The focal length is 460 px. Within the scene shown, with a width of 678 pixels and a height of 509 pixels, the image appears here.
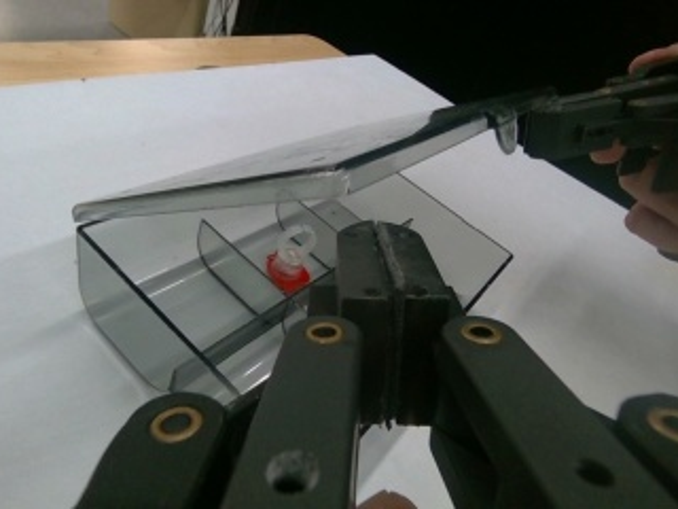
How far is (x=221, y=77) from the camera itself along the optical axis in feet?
1.328

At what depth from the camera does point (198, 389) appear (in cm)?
15.3

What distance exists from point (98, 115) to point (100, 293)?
17.7cm

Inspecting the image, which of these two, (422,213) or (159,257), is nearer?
(159,257)

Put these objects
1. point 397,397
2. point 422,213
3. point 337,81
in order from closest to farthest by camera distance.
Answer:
point 397,397 → point 422,213 → point 337,81

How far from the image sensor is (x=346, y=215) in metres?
0.307

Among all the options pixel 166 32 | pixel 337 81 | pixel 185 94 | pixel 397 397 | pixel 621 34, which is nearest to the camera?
pixel 397 397

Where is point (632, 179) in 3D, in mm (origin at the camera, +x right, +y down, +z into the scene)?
(168, -43, 266)

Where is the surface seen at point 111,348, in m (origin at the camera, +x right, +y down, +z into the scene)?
(-0.093, 0.038, 0.184)

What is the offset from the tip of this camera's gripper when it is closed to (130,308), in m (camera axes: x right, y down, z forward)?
(-0.081, 0.017, 0.049)

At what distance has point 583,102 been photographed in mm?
220

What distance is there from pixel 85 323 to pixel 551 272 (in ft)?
1.040

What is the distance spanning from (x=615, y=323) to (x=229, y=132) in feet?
1.031

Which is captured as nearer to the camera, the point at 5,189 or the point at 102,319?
the point at 102,319

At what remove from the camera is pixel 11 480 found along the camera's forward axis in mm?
141

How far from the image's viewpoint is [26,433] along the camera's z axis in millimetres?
151

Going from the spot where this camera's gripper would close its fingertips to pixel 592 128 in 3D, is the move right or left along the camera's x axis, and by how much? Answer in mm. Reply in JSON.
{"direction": "right", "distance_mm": 113}

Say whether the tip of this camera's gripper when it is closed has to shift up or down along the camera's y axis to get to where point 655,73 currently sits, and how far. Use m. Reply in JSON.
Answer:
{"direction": "up", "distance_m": 0.098}

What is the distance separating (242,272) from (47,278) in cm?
8.4

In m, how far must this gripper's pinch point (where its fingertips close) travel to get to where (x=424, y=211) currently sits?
0.179

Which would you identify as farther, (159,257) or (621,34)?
(621,34)

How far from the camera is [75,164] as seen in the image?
256 mm

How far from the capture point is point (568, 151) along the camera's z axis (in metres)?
0.223

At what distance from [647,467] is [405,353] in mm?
31

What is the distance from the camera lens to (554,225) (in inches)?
16.46

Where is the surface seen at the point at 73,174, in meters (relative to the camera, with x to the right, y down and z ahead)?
(-0.147, -0.044, 0.249)

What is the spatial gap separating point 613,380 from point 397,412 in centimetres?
27.6
